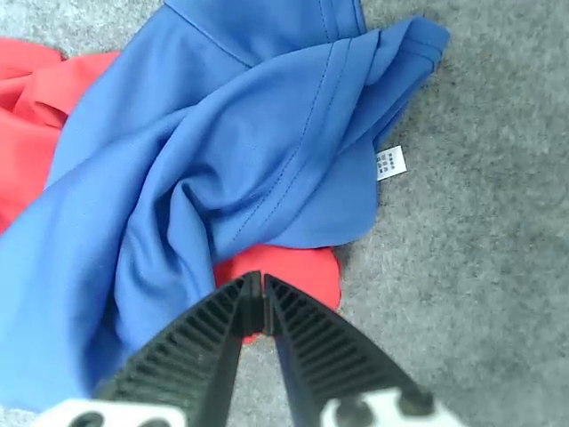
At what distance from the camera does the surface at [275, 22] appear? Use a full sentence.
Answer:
The z-distance from the camera to the surface at [275, 22] is 197 millimeters.
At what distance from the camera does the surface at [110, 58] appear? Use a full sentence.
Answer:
The z-distance from the camera to the surface at [110, 58] is 202 millimeters.
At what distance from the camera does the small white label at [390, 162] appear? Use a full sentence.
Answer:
The z-distance from the camera to the small white label at [390, 162] is 205 millimeters.
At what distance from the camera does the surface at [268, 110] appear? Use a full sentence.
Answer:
The z-distance from the camera to the surface at [268, 110] is 174 millimeters.
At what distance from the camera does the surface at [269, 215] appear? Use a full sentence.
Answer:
The z-distance from the camera to the surface at [269, 215] is 189 millimeters.
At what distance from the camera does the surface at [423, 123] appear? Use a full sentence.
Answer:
The z-distance from the camera to the surface at [423, 123] is 219 millimeters.
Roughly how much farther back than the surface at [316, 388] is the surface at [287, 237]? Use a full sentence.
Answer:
Compared with the surface at [316, 388], the surface at [287, 237] is farther from the lens by 113 millimeters.
